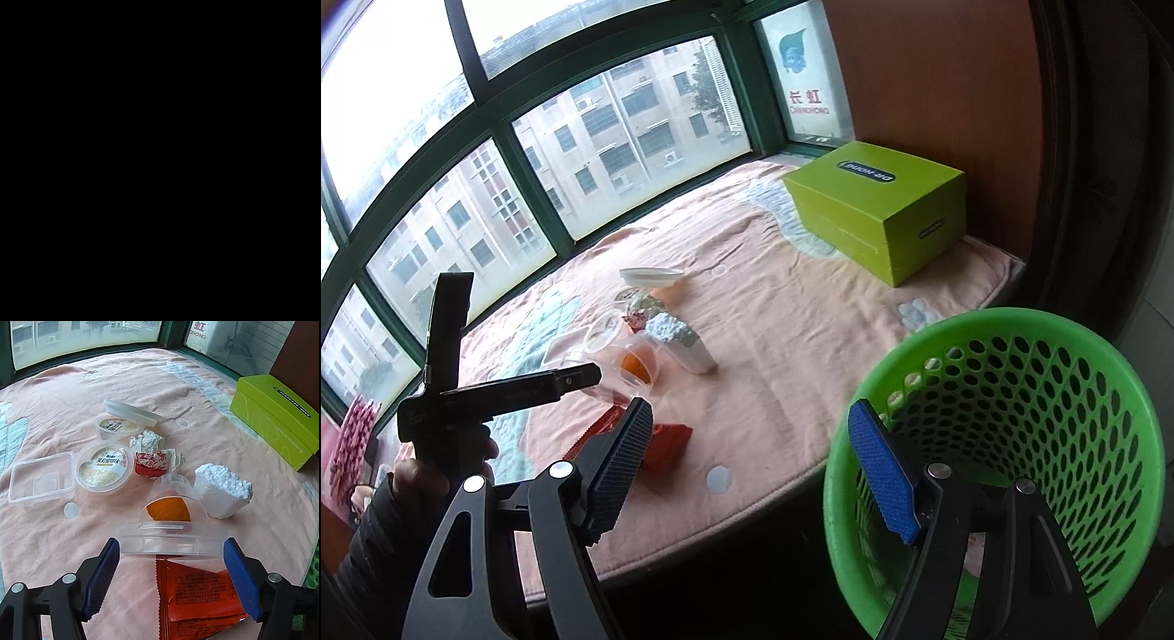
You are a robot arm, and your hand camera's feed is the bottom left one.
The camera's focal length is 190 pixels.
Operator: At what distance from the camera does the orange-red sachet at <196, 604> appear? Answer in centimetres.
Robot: It's 12.7 centimetres away.
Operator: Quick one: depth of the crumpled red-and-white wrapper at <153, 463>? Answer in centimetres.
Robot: Looks like 20.9 centimetres.
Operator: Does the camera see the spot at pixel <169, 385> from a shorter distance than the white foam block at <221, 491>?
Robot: No.
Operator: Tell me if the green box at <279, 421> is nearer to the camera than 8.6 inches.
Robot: No.
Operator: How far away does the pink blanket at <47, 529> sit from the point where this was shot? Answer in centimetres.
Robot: Roughly 17.9 centimetres.
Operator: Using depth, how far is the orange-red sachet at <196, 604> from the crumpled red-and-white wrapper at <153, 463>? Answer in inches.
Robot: Just about 5.8 inches.
